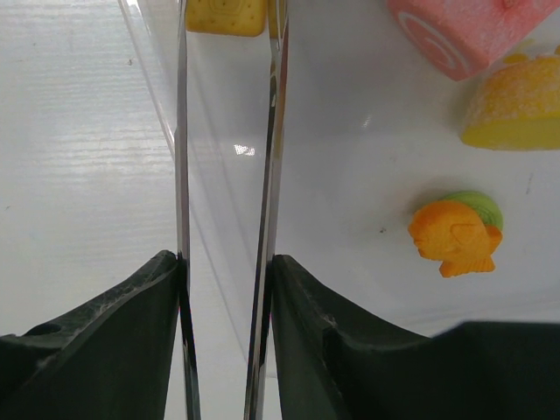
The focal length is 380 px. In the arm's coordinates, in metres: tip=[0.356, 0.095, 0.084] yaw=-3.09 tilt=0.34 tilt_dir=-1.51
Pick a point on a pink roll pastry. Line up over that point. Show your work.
Pink roll pastry: pixel (466, 26)
Going straight down, the gripper lands at: (226, 174)
Gap right in the picture ≈ 0.079 m
Gap up in the picture ≈ 0.081 m
Picture right, in the arm's axes = (cos(yaw), sin(yaw)) = (cos(-3.09), sin(-3.09)) = (-0.999, -0.052)
Picture up, in the arm's axes = (-sin(yaw), cos(yaw)) = (0.052, -0.999)
Move = gap right × picture right + gap up × picture up = 0.079 × (-0.999, -0.052) + 0.081 × (0.052, -0.999) = (-0.075, -0.085) m
Goal = tip + move = (0.356, 0.095) + (-0.075, -0.085) = (0.281, 0.010) m
Length of the move = √((-0.075)² + (-0.085)²) = 0.113 m
Lined up before the move (within 0.02 m)? 0.113 ≥ 0.02, so no
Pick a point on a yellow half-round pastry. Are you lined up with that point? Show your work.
Yellow half-round pastry: pixel (537, 114)
Going straight down, the gripper lands at: (226, 174)
Gap right in the picture ≈ 0.119 m
Gap up in the picture ≈ 0.051 m
Picture right, in the arm's axes = (cos(yaw), sin(yaw)) = (cos(-3.09), sin(-3.09)) = (-0.999, -0.052)
Picture up, in the arm's axes = (-sin(yaw), cos(yaw)) = (0.052, -0.999)
Move = gap right × picture right + gap up × picture up = 0.119 × (-0.999, -0.052) + 0.051 × (0.052, -0.999) = (-0.116, -0.057) m
Goal = tip + move = (0.356, 0.095) + (-0.116, -0.057) = (0.240, 0.038) m
Length of the move = √((-0.116)² + (-0.057)²) = 0.129 m
Lined up (within 0.02 m)? 0.129 ≥ 0.02, so no
